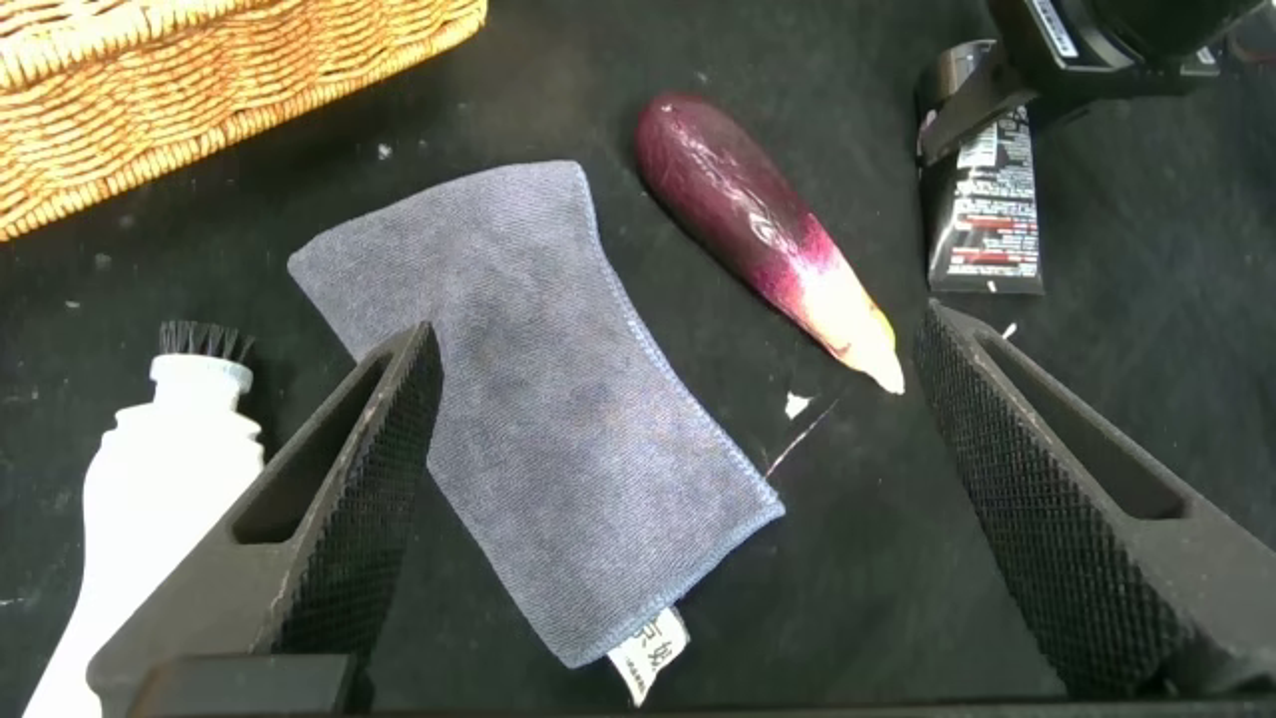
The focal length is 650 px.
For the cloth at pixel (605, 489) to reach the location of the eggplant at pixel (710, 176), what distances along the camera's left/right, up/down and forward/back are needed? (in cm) 4.3 to the right, 12.1 up, 4.5 forward
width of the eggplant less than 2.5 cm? No.
